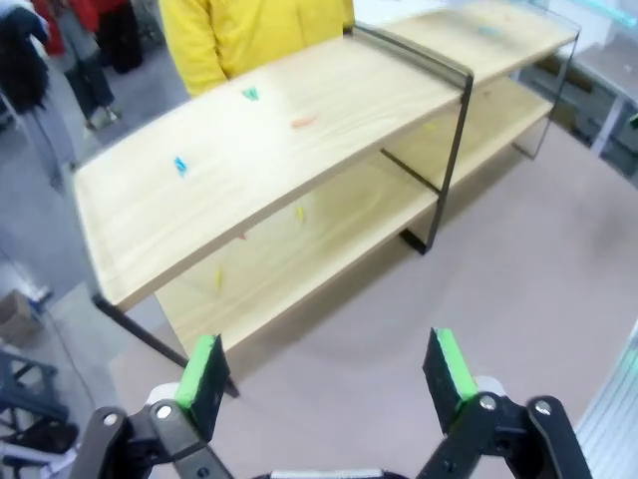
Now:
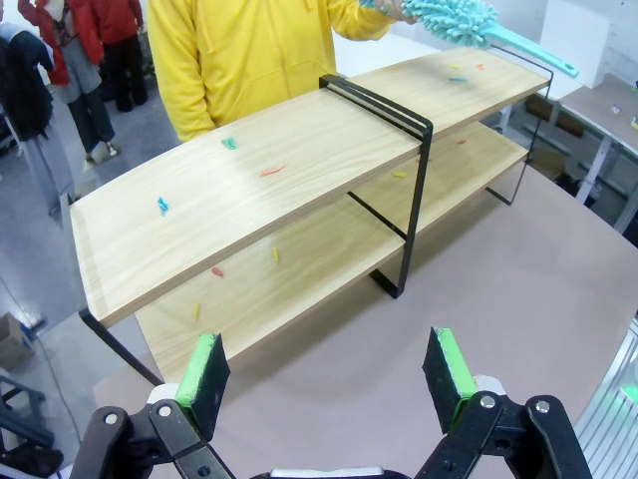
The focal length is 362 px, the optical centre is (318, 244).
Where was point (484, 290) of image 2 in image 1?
[512, 248]
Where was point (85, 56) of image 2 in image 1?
[80, 24]
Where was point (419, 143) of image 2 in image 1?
[460, 92]
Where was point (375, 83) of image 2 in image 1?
[405, 31]
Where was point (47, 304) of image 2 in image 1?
[54, 276]
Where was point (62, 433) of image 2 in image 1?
[76, 406]
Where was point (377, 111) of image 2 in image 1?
[412, 58]
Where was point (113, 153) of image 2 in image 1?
[113, 117]
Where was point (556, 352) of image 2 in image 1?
[584, 314]
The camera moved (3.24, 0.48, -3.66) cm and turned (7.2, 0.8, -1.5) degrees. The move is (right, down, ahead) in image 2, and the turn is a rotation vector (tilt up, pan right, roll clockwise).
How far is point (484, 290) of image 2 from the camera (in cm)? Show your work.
Match in image 1: (512, 248)
Lens distortion: too large to triangulate
Depth ≈ 65.7 cm
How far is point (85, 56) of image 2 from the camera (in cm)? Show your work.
Match in image 1: (80, 24)
Lens distortion: too large to triangulate
Depth ≈ 210.1 cm
